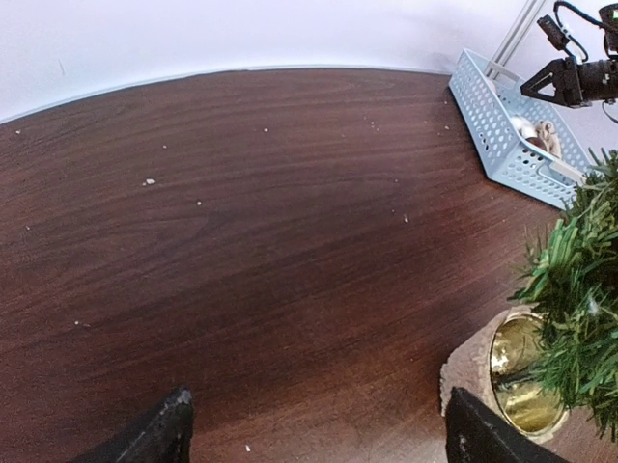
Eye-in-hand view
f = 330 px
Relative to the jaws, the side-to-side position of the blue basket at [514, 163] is 25.4 centimeters right.
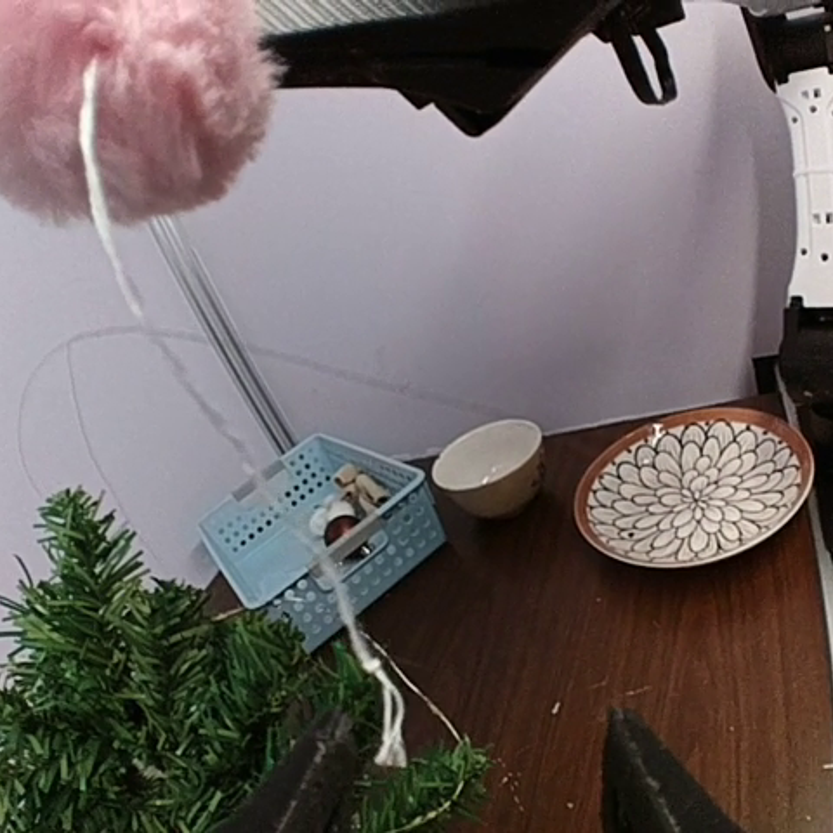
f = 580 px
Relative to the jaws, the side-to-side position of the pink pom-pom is 3.6 centimeters left.
